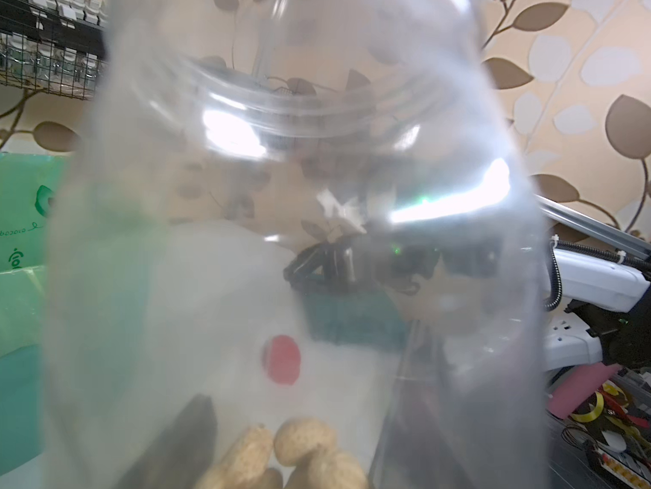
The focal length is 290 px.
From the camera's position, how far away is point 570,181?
60.4 centimetres

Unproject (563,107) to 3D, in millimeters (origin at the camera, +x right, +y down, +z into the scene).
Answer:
(470, -253, 585)

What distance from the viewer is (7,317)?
197 mm

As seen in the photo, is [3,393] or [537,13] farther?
[537,13]

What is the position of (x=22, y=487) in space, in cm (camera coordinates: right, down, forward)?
(-32.0, 24.0, 28.6)

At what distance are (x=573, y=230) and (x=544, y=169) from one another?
13.4cm

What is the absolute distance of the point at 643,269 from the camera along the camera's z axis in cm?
40.0

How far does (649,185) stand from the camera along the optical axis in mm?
554

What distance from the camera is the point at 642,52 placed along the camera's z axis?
0.52 meters

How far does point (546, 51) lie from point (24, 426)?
954mm

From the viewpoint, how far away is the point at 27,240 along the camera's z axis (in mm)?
352

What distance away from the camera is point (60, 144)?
51.2 centimetres

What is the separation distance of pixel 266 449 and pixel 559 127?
73.7cm

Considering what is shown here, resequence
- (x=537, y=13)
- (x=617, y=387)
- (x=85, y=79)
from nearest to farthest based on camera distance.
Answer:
1. (x=85, y=79)
2. (x=537, y=13)
3. (x=617, y=387)

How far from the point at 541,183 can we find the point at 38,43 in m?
0.86

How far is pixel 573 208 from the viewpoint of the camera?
612 mm

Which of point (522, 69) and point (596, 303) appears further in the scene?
point (522, 69)

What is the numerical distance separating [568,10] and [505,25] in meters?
0.10

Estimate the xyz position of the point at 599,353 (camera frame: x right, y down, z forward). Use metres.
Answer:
(0.401, 0.149, 0.431)

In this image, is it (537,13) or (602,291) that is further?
(537,13)

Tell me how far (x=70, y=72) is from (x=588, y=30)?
2.817 feet

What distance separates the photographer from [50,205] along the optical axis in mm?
358

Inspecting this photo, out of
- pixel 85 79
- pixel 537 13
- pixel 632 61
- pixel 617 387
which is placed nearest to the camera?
pixel 85 79
